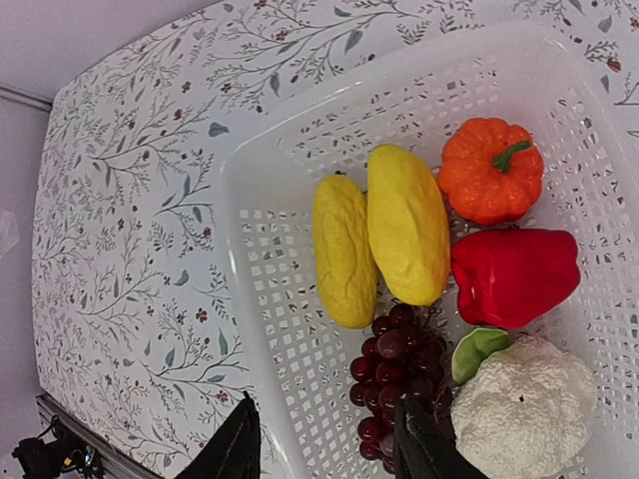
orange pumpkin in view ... Yes
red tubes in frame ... No
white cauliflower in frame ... Yes
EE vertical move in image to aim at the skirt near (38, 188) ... Not found
